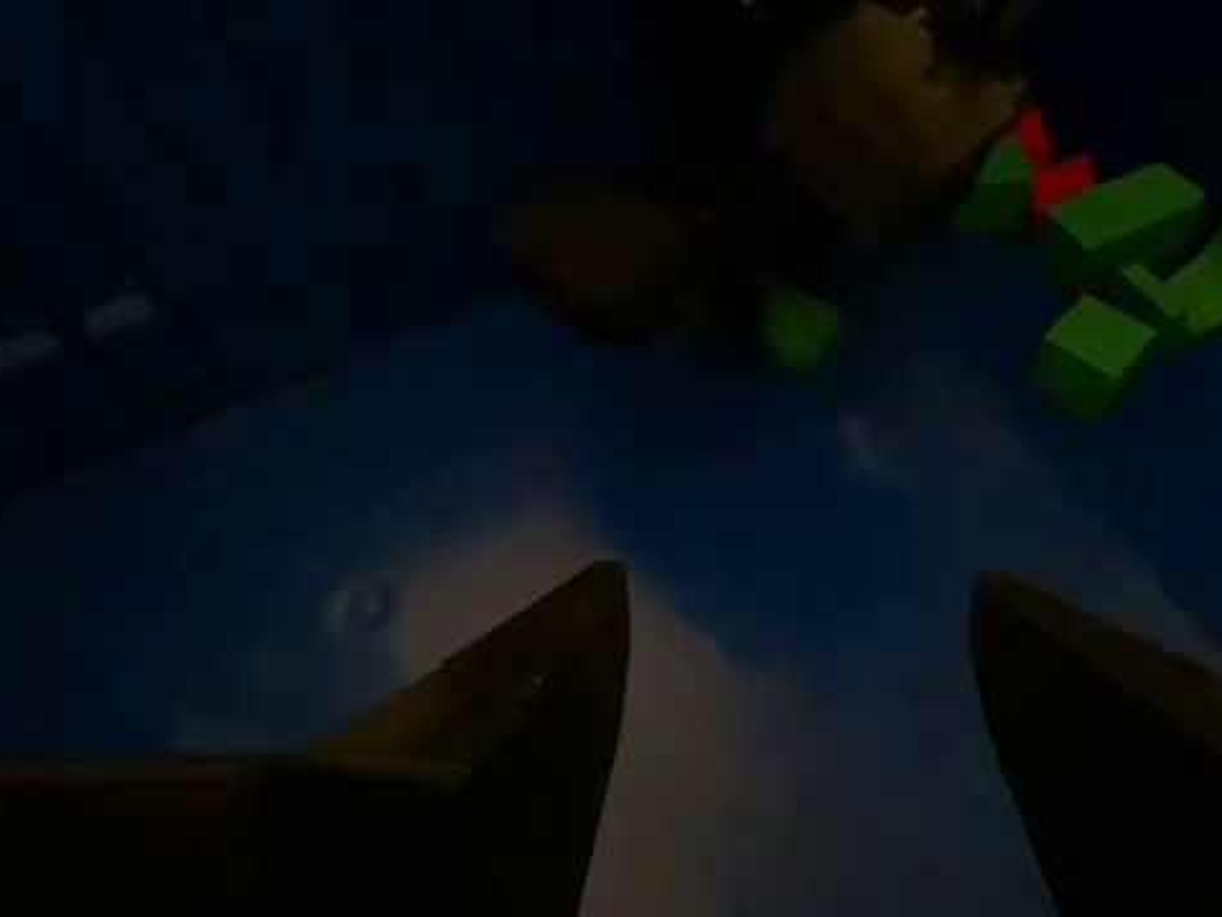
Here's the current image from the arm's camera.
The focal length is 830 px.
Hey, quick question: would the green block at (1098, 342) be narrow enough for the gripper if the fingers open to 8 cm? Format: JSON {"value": true}
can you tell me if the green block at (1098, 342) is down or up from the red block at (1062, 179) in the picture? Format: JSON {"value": "down"}
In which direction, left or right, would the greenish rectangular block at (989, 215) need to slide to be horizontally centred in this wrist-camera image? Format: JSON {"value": "left"}
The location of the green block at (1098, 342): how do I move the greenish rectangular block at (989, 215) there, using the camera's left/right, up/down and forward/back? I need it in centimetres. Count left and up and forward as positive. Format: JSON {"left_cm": -1.8, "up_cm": -6.7, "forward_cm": -6.7}
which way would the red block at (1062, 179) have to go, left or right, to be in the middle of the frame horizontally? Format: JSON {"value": "left"}
